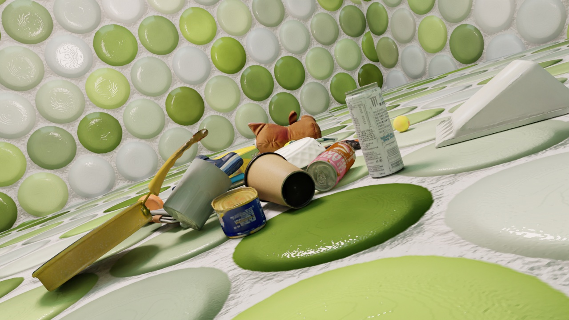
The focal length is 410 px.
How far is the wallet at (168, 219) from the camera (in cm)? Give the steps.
Endpoints: (150, 211), (215, 215)
Actual size ≈ 13.6 cm
Apparent size = √((215 - 150)² + (215 - 211)²) = 65 px
Distance from the camera = focal length × actual size / apparent size = 410 × 13.6 / 65 = 85.8 cm
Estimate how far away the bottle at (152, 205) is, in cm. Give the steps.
Endpoints: (145, 195), (160, 223)
Actual size ≈ 7.8 cm
Apparent size = √((160 - 145)² + (223 - 195)²) = 32 px
Distance from the camera = focal length × actual size / apparent size = 410 × 7.8 / 32 = 99.9 cm
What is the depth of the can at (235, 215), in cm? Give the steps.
Endpoints: (230, 190), (249, 234)
Actual size ≈ 7.8 cm
Apparent size = √((249 - 230)² + (234 - 190)²) = 48 px
Distance from the camera = focal length × actual size / apparent size = 410 × 7.8 / 48 = 66.6 cm
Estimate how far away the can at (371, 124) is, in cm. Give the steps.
Endpoints: (360, 87), (388, 175)
Actual size ≈ 15.1 cm
Apparent size = √((388 - 360)² + (175 - 87)²) = 92 px
Distance from the camera = focal length × actual size / apparent size = 410 × 15.1 / 92 = 67.3 cm
